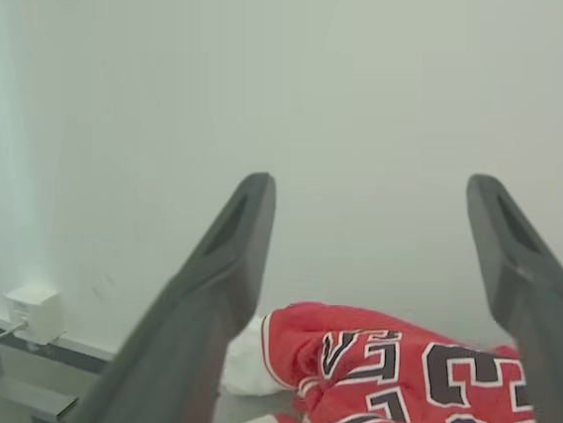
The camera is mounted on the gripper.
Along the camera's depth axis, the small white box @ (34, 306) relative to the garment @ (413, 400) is farther.
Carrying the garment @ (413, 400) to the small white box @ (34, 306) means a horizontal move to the left in the frame.
